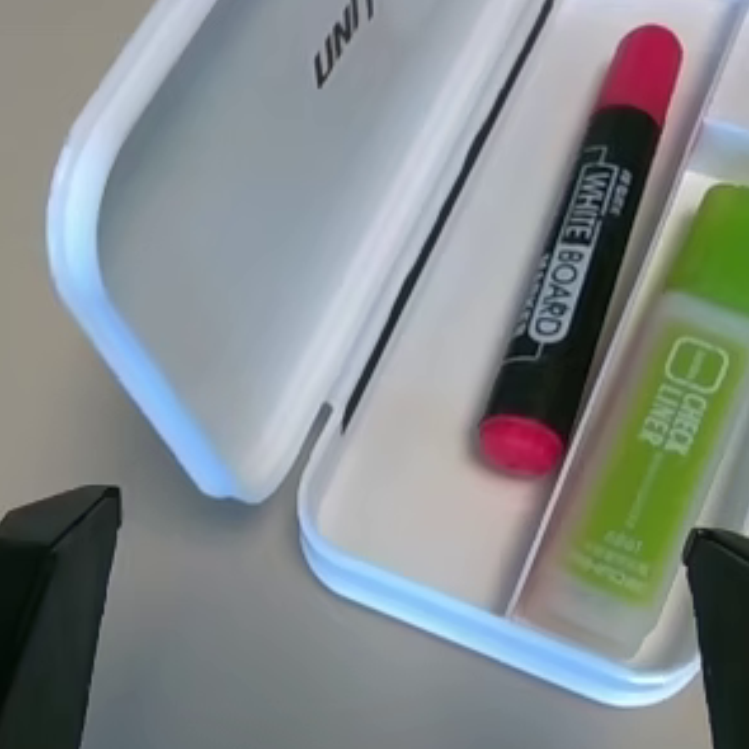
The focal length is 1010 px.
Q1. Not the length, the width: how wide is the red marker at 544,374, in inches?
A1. Something like 0.7 inches.

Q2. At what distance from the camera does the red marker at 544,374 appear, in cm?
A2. The camera is 20.5 centimetres from the red marker at 544,374.

